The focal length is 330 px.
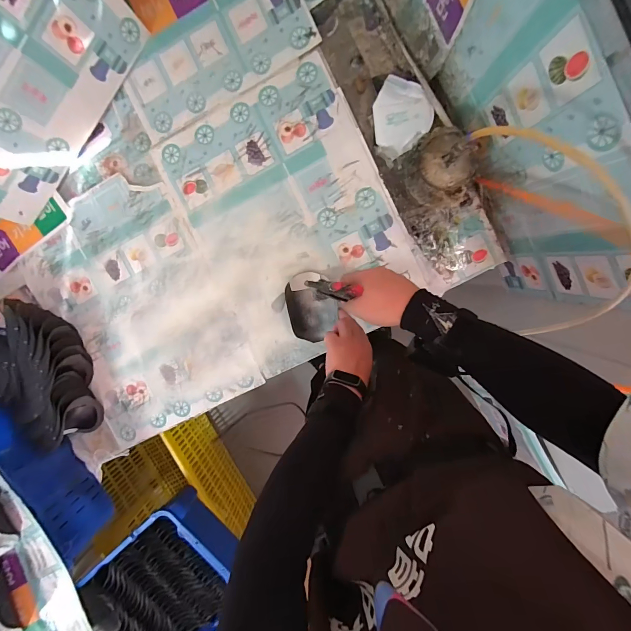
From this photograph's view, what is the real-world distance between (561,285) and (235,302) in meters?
0.605

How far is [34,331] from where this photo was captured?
0.663 metres

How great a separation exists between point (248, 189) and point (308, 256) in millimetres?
183

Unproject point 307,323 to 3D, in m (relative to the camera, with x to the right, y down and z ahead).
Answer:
(-0.016, 0.017, 0.665)

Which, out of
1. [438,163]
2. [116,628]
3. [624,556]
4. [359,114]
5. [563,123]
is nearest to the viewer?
[624,556]

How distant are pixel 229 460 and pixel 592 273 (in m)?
1.508

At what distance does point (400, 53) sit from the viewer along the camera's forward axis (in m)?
0.610

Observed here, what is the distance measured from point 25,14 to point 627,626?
947 mm

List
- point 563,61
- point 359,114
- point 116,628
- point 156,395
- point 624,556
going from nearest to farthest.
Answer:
point 624,556, point 563,61, point 359,114, point 156,395, point 116,628

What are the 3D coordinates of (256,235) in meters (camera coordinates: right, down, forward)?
(-0.122, -0.165, 0.674)

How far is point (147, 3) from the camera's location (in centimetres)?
64.9

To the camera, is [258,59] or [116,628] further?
[116,628]

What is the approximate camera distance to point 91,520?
733 millimetres

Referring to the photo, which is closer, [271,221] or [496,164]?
[496,164]

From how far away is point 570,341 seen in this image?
61.1 centimetres

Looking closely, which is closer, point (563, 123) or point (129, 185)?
point (563, 123)

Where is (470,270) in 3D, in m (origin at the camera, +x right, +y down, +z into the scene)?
(0.308, -0.089, 0.647)

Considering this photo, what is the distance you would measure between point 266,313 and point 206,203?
0.855 ft

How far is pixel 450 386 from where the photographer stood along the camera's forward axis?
0.621 m

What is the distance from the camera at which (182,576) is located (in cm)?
107.4

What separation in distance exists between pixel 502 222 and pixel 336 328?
1.258 feet

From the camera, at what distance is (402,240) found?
2.125 ft

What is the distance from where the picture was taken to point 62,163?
67.8cm
